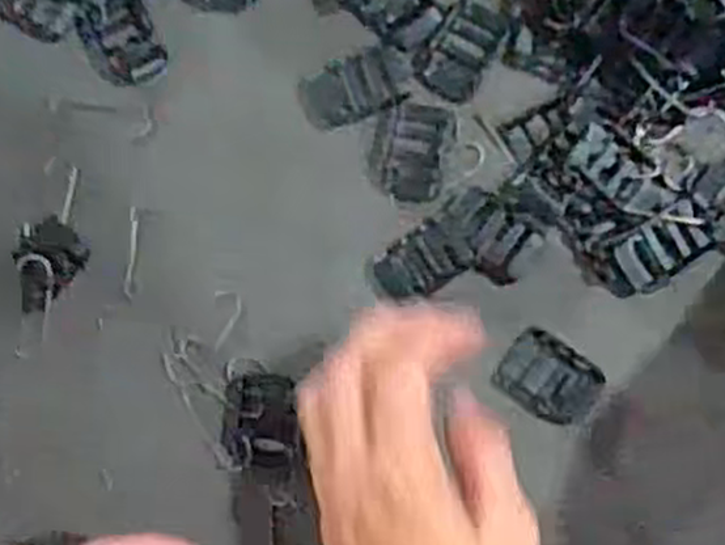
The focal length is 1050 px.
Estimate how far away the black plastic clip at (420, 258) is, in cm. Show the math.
Edges: (380, 292), (460, 235)
True span ≈ 4.0 cm
Apparent span = √((460 − 380)² + (292 − 235)²) = 98 px
Depth = focal length × true span ÷ apparent span = 1050 × 4.0 ÷ 98 = 42.9 cm
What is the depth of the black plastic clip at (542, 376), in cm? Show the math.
Edges: (506, 349), (592, 409)
True span ≈ 4.1 cm
Apparent span = √((592 − 506)² + (409 − 349)²) = 105 px
Depth = focal length × true span ÷ apparent span = 1050 × 4.1 ÷ 105 = 41.0 cm
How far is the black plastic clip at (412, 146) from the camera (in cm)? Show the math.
Edges: (412, 102), (412, 203)
True span ≈ 4.1 cm
Apparent span = 203 − 102 = 101 px
Depth = focal length × true span ÷ apparent span = 1050 × 4.1 ÷ 101 = 42.6 cm
